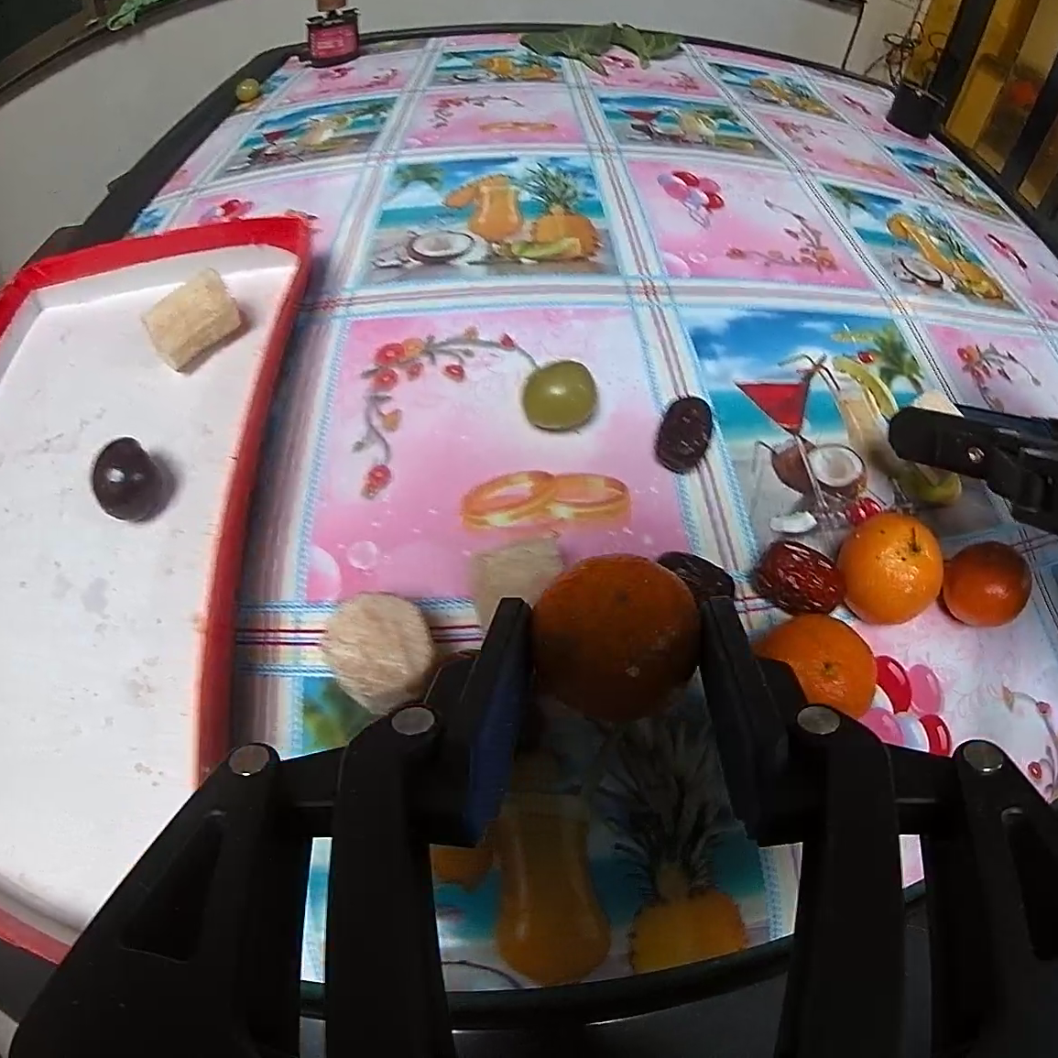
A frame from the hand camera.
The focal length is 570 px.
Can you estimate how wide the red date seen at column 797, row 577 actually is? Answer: I'd put it at 0.8 inches.
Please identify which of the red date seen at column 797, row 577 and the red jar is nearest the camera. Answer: That would be the red date.
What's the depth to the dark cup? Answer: Close to 19.2 inches.
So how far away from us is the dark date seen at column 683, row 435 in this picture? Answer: Around 7.4 inches.
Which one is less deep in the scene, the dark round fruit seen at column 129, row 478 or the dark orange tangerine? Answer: The nearer one is the dark orange tangerine.
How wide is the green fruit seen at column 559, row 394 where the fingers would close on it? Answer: It's about 1.1 inches across.
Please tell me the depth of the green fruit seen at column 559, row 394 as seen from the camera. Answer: That's 7.4 inches.
